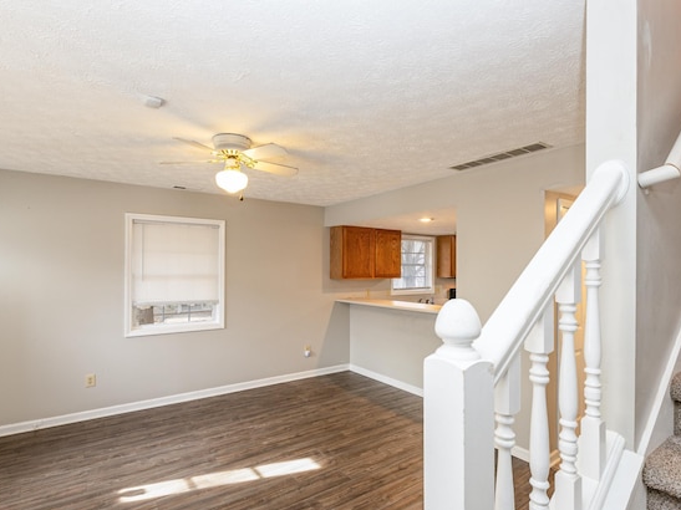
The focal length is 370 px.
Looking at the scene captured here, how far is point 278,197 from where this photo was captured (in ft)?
15.8

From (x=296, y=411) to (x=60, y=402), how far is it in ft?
7.89

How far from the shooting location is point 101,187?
3.92 meters

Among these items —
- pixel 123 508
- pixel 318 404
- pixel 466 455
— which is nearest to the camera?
pixel 466 455

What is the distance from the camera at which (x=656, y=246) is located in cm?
116

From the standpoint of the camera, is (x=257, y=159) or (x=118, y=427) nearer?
(x=257, y=159)

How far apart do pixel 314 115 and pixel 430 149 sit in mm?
1097

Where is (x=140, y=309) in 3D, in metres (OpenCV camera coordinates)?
(-2.33, 0.63, 4.23)

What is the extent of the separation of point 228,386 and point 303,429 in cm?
149

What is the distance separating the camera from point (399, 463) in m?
2.98

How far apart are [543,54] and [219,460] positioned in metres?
3.47

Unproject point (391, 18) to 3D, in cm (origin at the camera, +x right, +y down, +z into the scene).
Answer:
(19, -90, 141)

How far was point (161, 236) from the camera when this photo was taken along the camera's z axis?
4322 mm

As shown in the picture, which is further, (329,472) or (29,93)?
(329,472)

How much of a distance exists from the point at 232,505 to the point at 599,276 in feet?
8.43

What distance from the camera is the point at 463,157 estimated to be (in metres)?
3.12

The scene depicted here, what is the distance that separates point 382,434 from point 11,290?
3.80 meters

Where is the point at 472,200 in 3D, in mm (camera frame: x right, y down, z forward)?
(1248, -514, 3545)

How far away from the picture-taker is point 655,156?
1150 mm

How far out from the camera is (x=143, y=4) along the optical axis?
131 centimetres

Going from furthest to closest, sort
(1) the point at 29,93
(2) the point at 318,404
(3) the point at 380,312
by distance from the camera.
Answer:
(3) the point at 380,312 → (2) the point at 318,404 → (1) the point at 29,93

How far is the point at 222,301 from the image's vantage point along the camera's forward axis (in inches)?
183

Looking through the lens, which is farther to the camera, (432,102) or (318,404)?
(318,404)
